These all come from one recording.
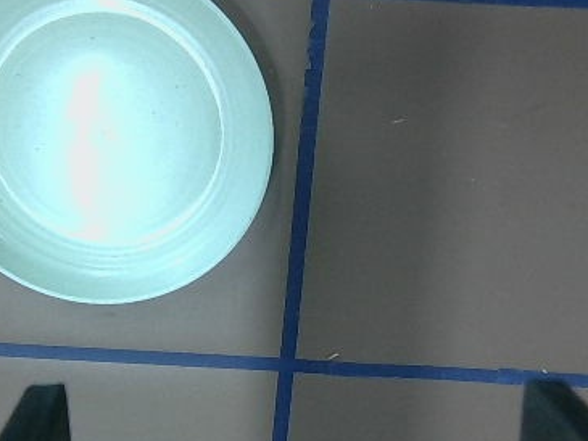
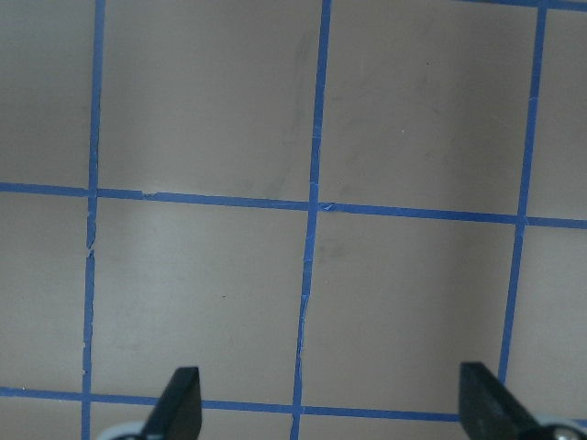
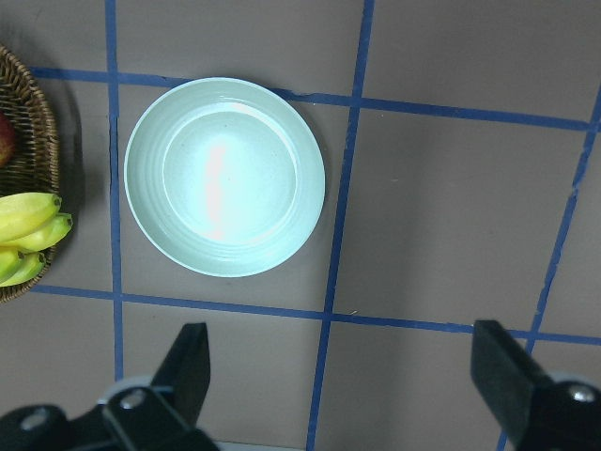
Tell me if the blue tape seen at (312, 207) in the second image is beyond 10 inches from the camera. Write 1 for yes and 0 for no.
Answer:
1
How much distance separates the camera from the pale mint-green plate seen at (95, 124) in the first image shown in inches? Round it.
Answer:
17 inches
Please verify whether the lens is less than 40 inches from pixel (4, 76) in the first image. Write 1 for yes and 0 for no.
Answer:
1
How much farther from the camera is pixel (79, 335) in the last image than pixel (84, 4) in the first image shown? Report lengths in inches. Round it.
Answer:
4 inches
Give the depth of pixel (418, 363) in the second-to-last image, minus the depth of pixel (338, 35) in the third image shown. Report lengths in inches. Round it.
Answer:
3 inches
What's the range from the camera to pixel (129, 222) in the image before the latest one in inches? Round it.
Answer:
18 inches
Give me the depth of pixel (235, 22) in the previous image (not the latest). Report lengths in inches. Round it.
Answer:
18 inches
